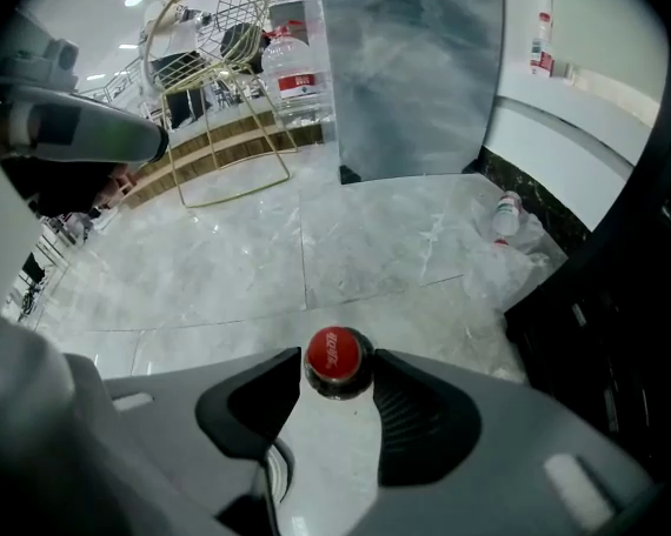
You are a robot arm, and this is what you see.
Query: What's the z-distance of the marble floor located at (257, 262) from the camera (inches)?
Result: 14.1 in
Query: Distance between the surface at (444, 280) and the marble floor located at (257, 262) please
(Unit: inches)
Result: 14.4 in
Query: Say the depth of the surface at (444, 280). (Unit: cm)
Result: 28.8 cm
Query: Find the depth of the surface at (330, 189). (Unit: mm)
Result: 500 mm
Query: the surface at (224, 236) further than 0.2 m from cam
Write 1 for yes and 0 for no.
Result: 1
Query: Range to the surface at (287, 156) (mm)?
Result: 732 mm
